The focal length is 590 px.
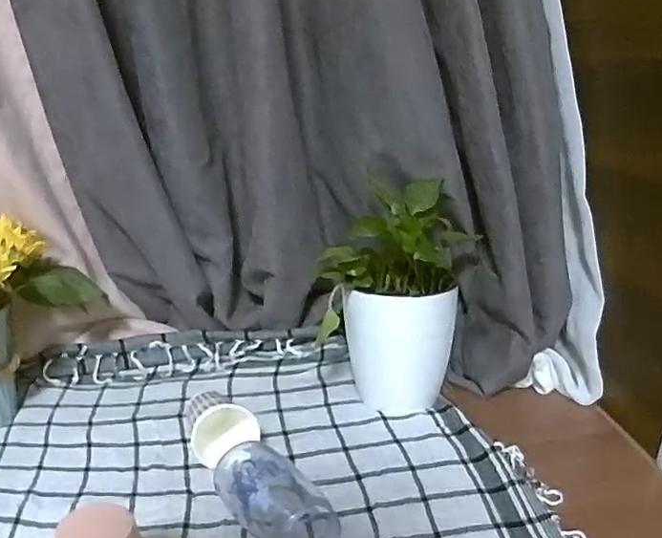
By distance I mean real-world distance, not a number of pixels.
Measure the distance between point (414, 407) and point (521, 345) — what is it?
0.17m

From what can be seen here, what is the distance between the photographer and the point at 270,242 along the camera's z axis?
2.504 ft

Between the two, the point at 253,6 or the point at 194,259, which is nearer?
the point at 253,6

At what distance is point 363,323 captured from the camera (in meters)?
0.66

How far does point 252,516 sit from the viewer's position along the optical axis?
444 millimetres

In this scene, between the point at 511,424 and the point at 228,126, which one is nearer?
the point at 511,424

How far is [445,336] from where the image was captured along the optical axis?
2.219ft

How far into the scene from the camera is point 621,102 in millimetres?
619

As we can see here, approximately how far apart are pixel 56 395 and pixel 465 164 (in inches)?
24.99

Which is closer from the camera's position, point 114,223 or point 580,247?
point 580,247

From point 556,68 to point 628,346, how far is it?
1.160ft

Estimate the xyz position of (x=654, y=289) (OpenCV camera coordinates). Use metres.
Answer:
(0.370, 0.003, 0.598)

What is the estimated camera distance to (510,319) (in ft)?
2.35

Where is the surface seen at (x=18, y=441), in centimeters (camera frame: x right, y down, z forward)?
(-38.6, 20.3, 62.9)

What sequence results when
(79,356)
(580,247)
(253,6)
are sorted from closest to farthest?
1. (253,6)
2. (580,247)
3. (79,356)

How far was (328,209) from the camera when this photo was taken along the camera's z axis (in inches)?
32.53

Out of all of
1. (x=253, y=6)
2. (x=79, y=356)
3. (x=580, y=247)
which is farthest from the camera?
(x=79, y=356)

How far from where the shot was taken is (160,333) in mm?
827

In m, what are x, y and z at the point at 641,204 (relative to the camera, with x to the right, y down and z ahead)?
(0.359, -0.091, 0.611)

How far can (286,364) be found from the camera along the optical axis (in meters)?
0.82

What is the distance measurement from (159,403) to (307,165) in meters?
0.37

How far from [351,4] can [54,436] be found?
2.151 ft

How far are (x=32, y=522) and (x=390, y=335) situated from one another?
0.43 m
